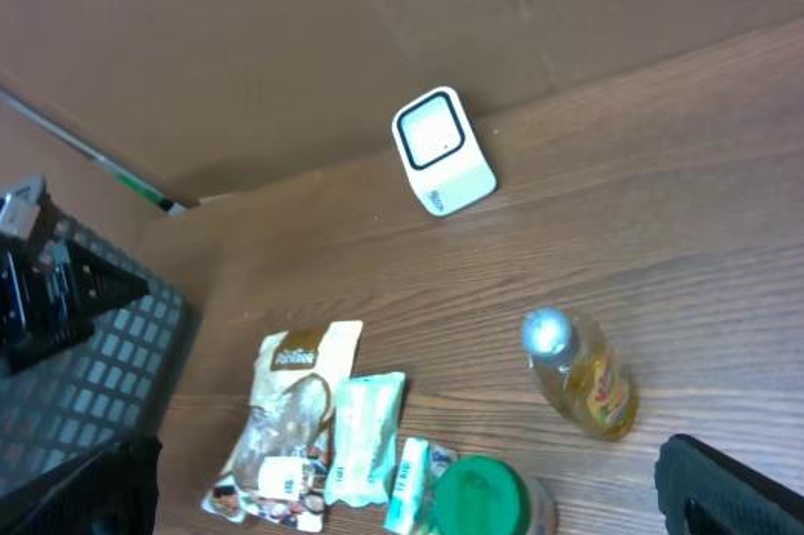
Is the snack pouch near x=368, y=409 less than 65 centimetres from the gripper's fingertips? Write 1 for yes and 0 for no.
1

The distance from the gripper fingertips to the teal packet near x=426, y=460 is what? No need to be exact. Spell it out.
thirty-four centimetres

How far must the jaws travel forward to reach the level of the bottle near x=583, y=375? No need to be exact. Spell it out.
eighteen centimetres

